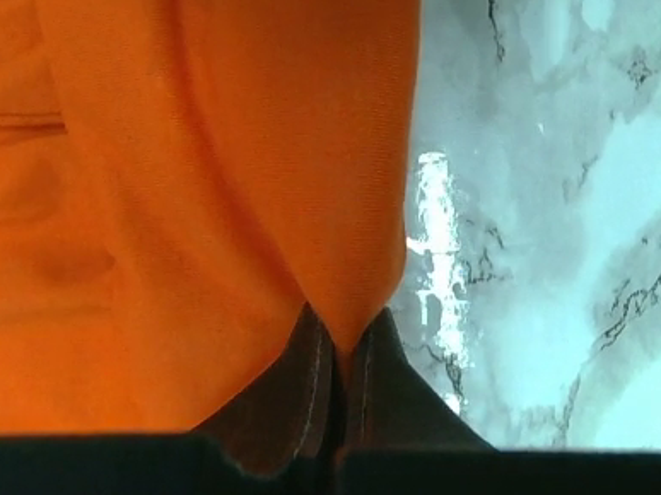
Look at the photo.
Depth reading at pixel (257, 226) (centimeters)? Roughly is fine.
About 14 centimeters.
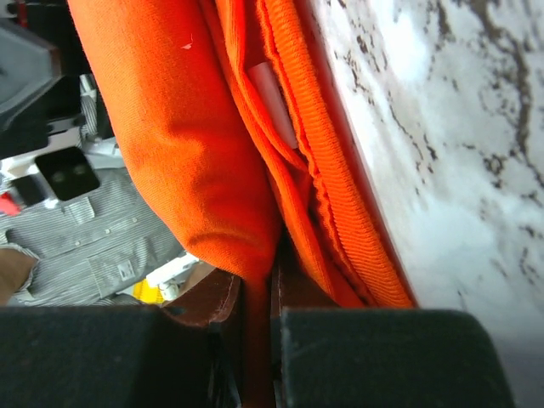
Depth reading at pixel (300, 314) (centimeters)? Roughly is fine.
About 3 centimeters.
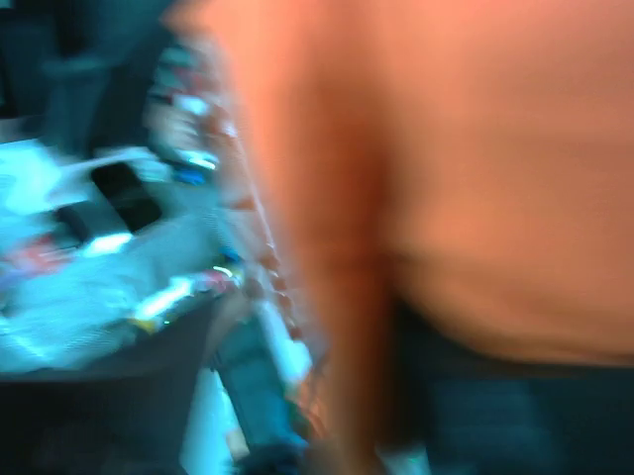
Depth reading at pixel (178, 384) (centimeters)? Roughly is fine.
About 11 centimeters.
